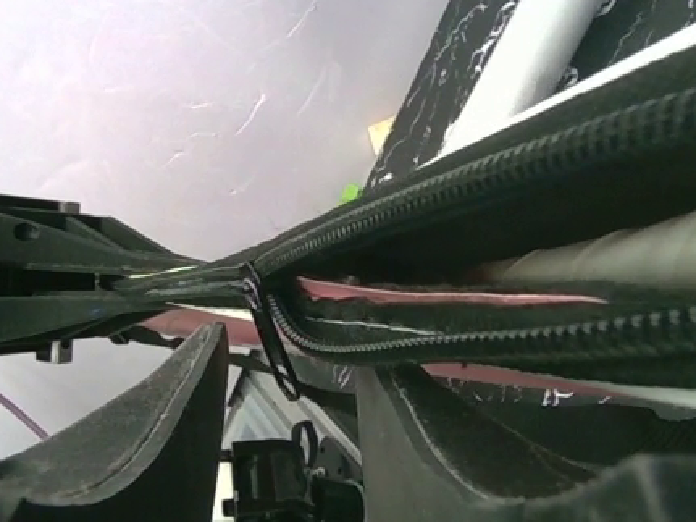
Input: how far behind the spot at (147, 445), depth-wise, is the spot at (86, 165), in cm? Number only.
Output: 67.1
Input: Which object has the greater depth, the spot at (446, 435) or the spot at (183, 130)?
Output: spot at (183, 130)
Input: Next: the spot at (535, 246) or the spot at (178, 60), which is closer to the camera?
Output: spot at (535, 246)
Input: Checking: how far is the spot at (238, 50) from my camera right now, in cm? Number only.
Output: 79.2
Input: How much is the distance from the spot at (178, 60) to the spot at (446, 435), in cm? Number only.
Output: 74.7
Input: Quick check: how far is the spot at (238, 50) from the spot at (86, 165), in cm? Number only.
Output: 21.6
